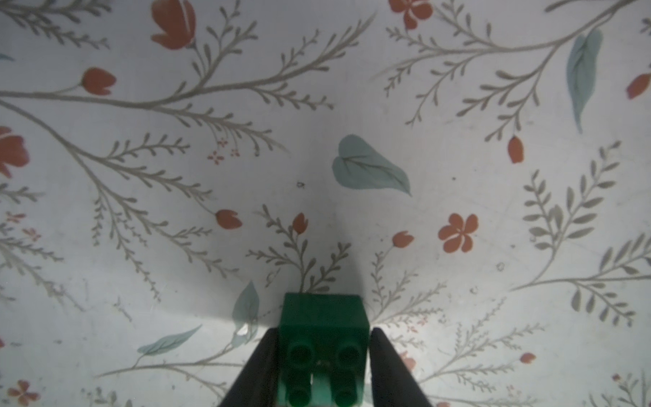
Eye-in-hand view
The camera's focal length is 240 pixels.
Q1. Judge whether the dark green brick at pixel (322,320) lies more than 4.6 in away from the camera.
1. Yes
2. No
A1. 2.

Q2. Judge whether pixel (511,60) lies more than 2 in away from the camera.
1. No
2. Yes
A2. 2.

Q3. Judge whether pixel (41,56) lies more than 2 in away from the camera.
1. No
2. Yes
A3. 2.

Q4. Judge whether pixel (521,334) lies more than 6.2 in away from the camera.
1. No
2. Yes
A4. 1.

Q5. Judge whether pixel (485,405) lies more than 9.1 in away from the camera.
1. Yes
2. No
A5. 2.

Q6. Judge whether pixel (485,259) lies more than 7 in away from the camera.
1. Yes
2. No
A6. 2.

